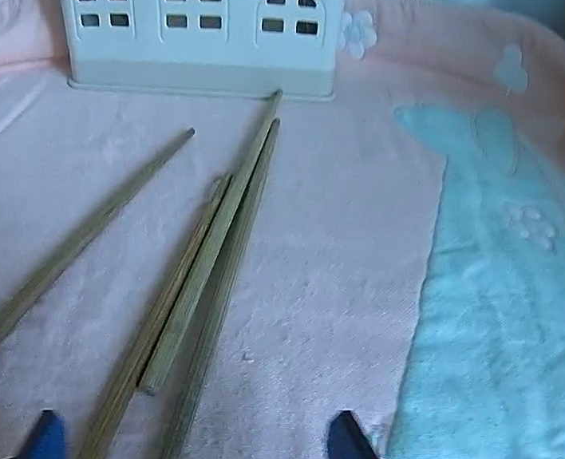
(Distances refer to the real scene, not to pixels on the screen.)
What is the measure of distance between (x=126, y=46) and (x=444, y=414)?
0.289 m

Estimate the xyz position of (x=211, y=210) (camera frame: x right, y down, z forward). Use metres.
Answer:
(-0.033, -0.009, 0.227)

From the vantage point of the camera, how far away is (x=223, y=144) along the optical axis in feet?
0.914

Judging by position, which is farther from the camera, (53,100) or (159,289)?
(53,100)

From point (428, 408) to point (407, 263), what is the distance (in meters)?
0.074

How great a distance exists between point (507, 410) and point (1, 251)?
0.223 metres

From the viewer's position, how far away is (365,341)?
0.182m

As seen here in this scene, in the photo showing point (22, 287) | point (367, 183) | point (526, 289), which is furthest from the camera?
point (367, 183)

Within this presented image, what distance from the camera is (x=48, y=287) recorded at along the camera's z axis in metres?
0.181

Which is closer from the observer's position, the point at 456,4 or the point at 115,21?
the point at 115,21

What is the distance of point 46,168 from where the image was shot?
245mm

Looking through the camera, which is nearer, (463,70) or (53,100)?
(53,100)

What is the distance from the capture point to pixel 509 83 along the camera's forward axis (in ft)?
1.293

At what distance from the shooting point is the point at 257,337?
0.580 ft

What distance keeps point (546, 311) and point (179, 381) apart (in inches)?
6.66

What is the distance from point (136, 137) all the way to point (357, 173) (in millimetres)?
128

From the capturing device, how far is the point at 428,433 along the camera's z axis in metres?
0.154

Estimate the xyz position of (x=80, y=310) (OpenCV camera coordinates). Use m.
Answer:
(-0.077, 0.030, 0.175)

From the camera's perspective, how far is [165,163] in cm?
25.8

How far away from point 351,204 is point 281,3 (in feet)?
0.464

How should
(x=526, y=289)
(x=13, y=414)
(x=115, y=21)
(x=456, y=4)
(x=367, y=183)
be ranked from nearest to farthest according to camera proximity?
(x=13, y=414)
(x=526, y=289)
(x=367, y=183)
(x=115, y=21)
(x=456, y=4)

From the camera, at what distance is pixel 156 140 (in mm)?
275

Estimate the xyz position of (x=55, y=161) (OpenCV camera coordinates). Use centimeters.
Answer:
(-12.4, -4.1, 25.1)
